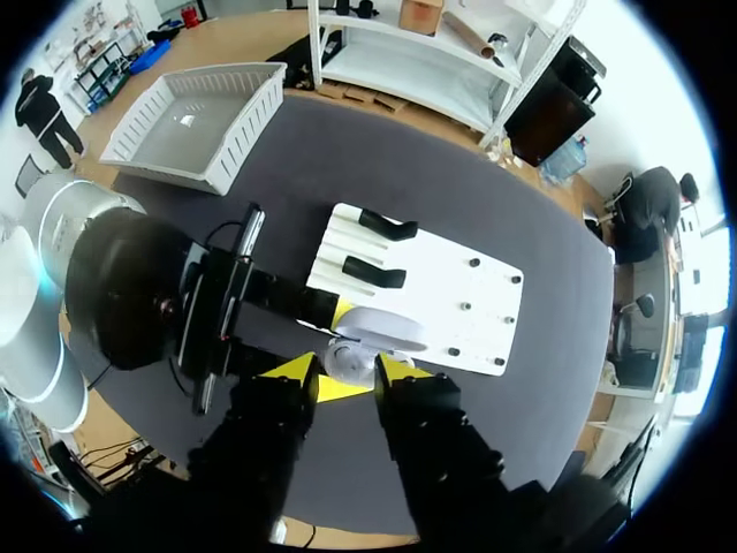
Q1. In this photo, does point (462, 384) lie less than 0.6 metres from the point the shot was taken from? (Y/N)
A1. Y

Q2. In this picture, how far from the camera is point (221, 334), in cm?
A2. 11.8 centimetres

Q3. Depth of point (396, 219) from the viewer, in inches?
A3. 12.4 inches

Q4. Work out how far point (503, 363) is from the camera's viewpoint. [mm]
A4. 274 millimetres

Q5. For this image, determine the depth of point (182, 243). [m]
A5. 0.097 metres

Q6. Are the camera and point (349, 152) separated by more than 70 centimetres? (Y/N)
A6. N

